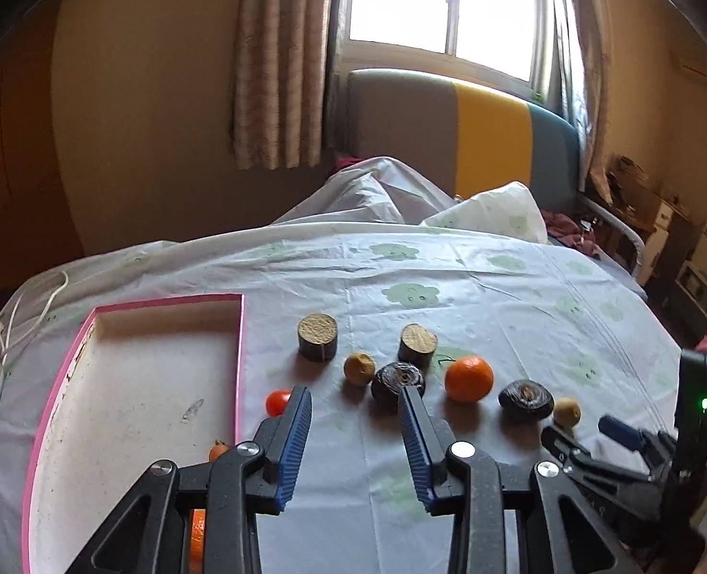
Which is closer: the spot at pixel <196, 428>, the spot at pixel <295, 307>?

The spot at pixel <196, 428>.

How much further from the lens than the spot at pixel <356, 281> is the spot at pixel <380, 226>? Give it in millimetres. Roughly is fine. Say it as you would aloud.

One hundred twenty-two millimetres.

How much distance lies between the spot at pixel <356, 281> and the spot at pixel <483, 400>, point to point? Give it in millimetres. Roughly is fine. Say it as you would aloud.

One hundred ninety-four millimetres.

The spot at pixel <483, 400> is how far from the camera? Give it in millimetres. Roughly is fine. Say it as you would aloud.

Two hundred twenty-two millimetres.

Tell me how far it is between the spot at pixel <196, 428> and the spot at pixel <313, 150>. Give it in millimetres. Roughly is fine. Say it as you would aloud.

Nine hundred sixty-one millimetres.

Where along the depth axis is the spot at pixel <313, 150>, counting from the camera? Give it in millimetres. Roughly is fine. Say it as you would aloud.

Nine hundred forty-five millimetres.

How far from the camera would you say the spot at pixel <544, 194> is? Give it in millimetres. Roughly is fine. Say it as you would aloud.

One thousand eighty-three millimetres.

